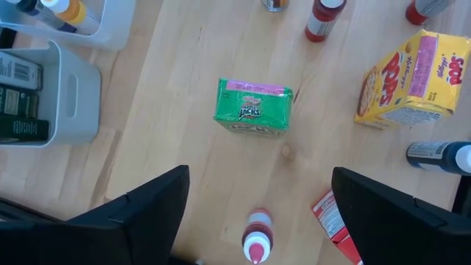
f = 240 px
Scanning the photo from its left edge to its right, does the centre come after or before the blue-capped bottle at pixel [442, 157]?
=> before
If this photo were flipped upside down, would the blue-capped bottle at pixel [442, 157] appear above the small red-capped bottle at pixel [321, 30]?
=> yes
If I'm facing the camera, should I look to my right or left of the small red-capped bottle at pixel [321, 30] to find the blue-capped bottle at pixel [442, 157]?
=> left
